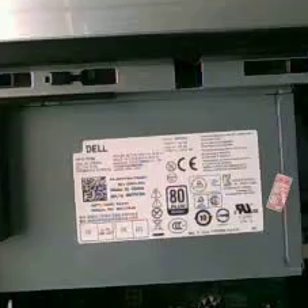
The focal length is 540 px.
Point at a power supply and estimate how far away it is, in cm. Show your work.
Position in the image: (148, 189)
Opposite edges: (1, 196), (296, 183)
Span in pixels = √((296 - 1)² + (196 - 183)²) = 295 px
Physical span ≈ 12.2 cm
Depth = focal length · physical span / span in pixels = 540 · 12.2 / 295 = 22.3 cm
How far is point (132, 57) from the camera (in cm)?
21.3
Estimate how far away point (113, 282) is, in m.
0.222
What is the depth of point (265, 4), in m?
0.384
